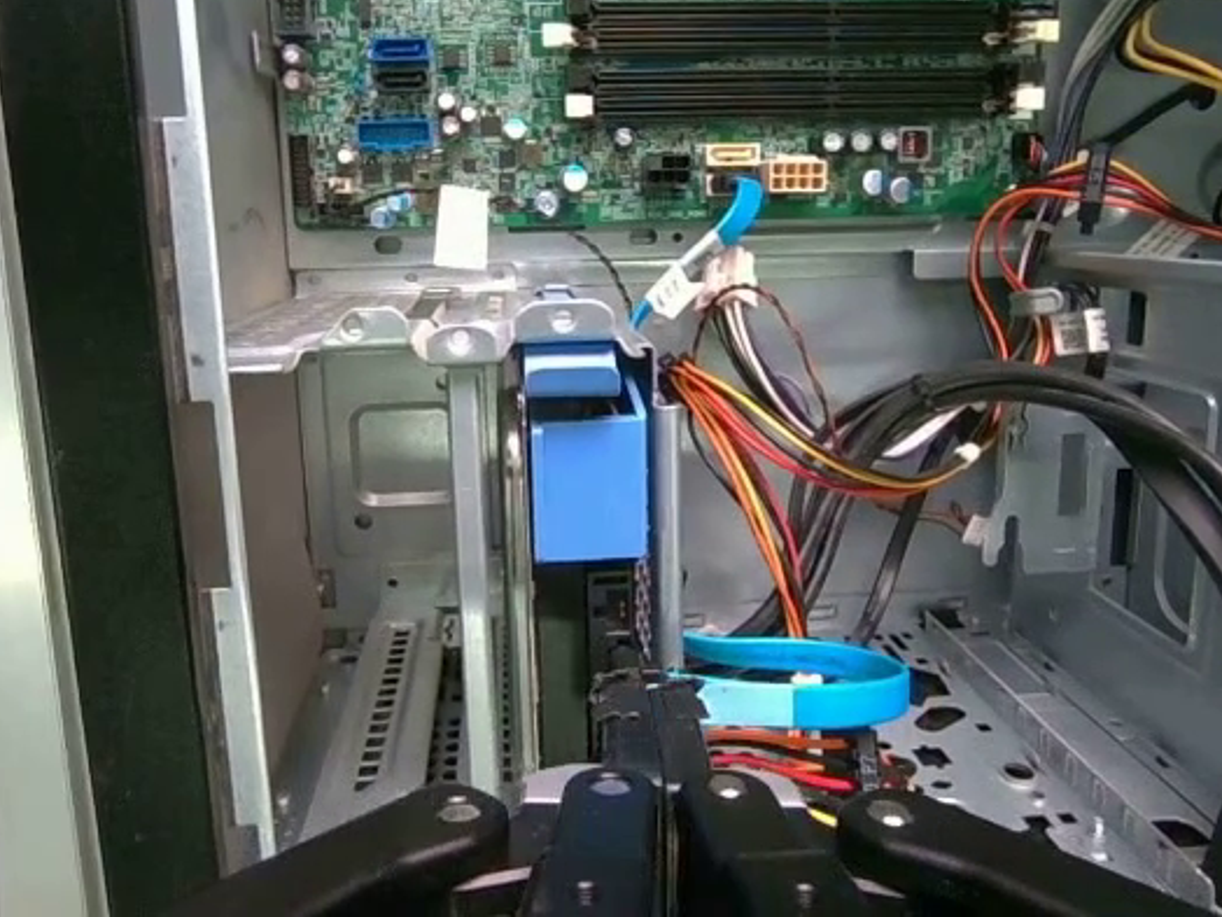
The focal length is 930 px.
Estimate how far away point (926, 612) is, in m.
0.35
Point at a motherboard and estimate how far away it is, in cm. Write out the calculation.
Location: (586, 8)
Endpoints: (271, 12), (1052, 12)
Size in the image = 1052 − 271 = 781 px
True size ≈ 24.3 cm
Depth = focal length × true size / size in the image = 930 × 24.3 / 781 = 28.9 cm
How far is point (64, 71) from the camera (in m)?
0.14
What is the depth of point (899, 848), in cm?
9.5
